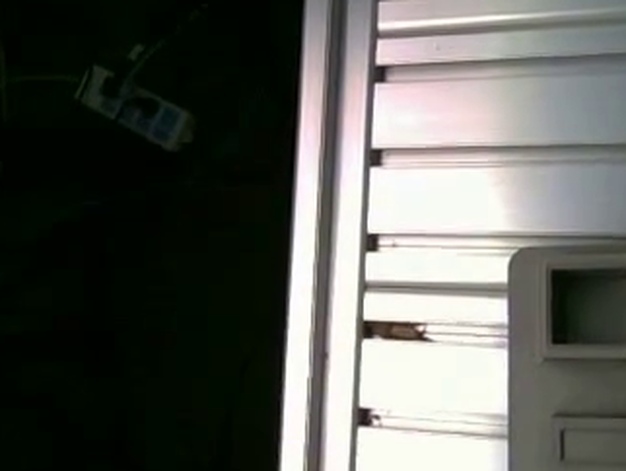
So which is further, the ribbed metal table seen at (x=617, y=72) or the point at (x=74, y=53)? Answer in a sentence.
Of the ribbed metal table seen at (x=617, y=72) and the point at (x=74, y=53), the more distant from the viewpoint is the point at (x=74, y=53).
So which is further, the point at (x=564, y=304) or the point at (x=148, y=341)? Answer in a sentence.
Of the point at (x=564, y=304) and the point at (x=148, y=341), the more distant from the viewpoint is the point at (x=148, y=341).
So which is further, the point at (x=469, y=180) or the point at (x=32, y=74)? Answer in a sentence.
Of the point at (x=469, y=180) and the point at (x=32, y=74), the more distant from the viewpoint is the point at (x=32, y=74).
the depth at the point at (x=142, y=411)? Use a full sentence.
The distance between the camera and the point at (x=142, y=411) comes out to 1.2 m.
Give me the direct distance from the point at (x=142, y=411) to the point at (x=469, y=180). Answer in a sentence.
Measured point to point, the point at (x=142, y=411) and the point at (x=469, y=180) are 1.0 m apart.
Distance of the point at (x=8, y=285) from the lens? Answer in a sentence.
The point at (x=8, y=285) has a depth from the camera of 1.4 m.
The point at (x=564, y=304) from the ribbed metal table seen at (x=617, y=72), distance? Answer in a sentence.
The actual distance between the point at (x=564, y=304) and the ribbed metal table seen at (x=617, y=72) is close to 0.1 m.
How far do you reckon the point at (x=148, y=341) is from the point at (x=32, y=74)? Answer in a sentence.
A string stretched from the point at (x=148, y=341) to the point at (x=32, y=74) would measure 0.5 m.
